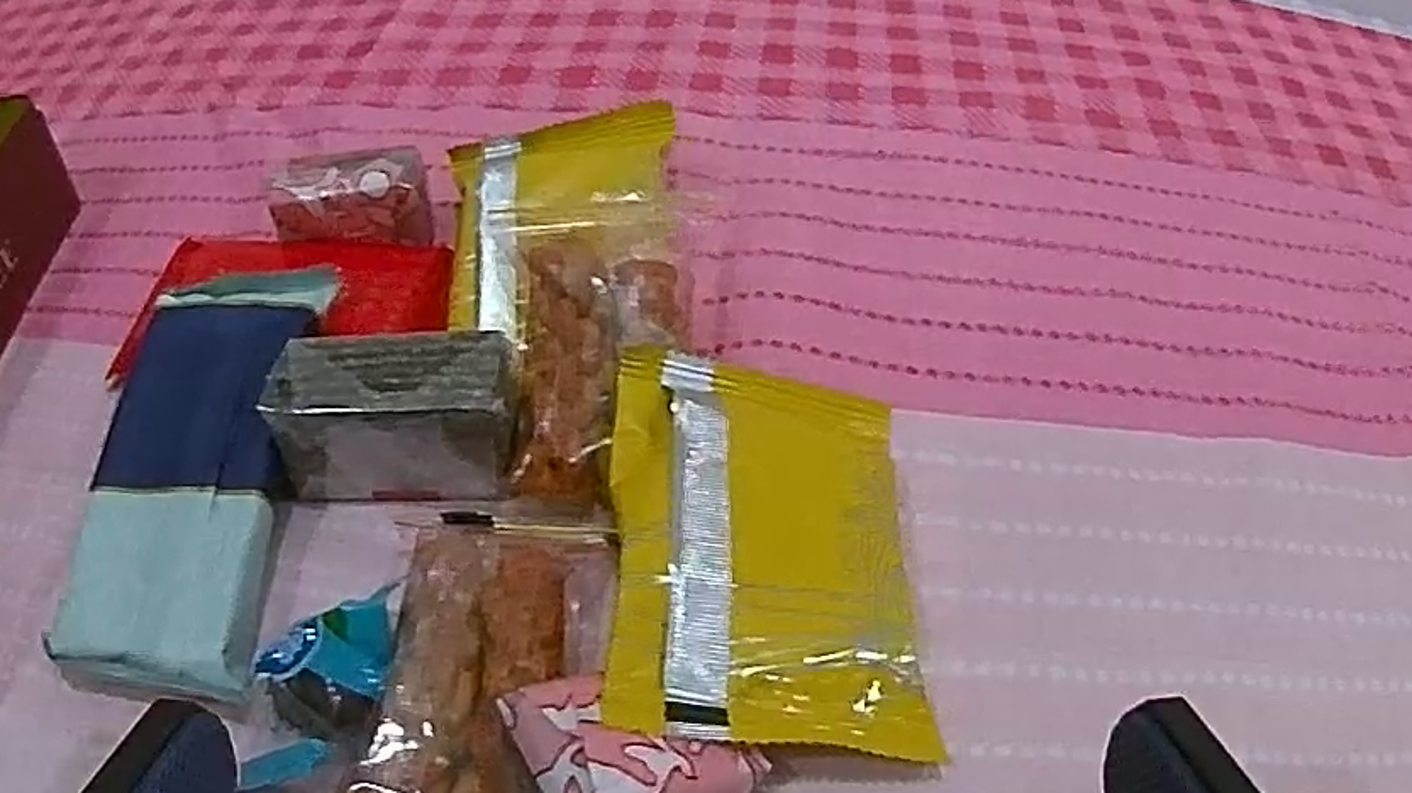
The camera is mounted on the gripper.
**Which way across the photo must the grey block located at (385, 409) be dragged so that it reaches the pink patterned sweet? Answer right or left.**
right

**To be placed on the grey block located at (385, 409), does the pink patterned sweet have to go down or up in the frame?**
up

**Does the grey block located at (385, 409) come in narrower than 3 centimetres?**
Nope.

